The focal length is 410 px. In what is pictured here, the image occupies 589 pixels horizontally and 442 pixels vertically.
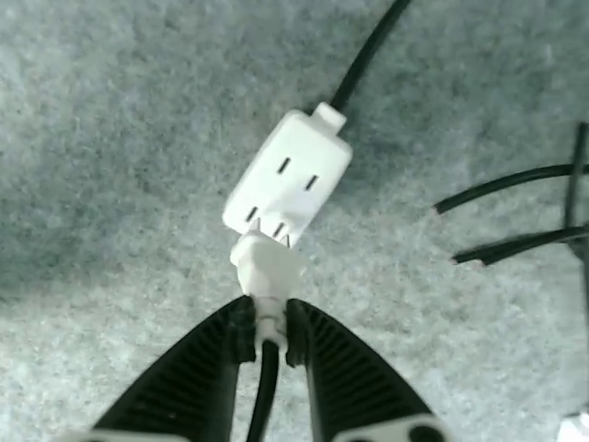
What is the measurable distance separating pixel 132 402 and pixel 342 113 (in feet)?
0.391

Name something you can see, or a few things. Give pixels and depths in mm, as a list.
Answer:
- small white two-prong plug (267, 261): 129 mm
- white outlet block (290, 180): 149 mm

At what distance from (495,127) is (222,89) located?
0.107 meters

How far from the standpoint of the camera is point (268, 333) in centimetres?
11.2

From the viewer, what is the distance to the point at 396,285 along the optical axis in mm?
193

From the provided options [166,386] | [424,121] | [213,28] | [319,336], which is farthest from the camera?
[424,121]

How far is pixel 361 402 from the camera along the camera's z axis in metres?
0.086

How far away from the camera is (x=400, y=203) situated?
6.93 inches

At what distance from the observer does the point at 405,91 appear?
0.157 m

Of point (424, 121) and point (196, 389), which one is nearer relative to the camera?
point (196, 389)

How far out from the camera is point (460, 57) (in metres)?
0.154

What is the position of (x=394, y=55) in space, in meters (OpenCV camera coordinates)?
(0.033, -0.061, 0.152)

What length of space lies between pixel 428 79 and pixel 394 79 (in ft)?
0.042

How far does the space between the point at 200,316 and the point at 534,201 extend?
15.7 centimetres

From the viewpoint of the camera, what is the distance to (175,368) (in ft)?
0.295

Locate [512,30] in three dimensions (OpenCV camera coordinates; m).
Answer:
(0.075, -0.069, 0.151)

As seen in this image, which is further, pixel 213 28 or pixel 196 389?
pixel 213 28

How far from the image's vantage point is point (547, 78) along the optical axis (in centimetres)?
16.0
